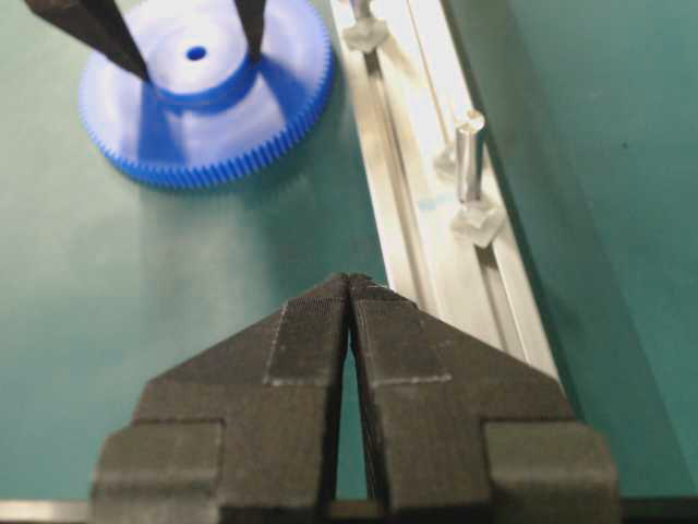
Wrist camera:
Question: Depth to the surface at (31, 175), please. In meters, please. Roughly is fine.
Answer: 0.40 meters

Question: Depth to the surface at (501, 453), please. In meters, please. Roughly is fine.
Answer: 0.08 meters

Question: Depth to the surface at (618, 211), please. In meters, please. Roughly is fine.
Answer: 0.33 meters

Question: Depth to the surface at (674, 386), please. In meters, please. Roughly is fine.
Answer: 0.29 meters

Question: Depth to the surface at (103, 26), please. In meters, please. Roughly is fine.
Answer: 0.32 meters

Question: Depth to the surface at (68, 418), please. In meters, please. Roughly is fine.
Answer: 0.33 meters

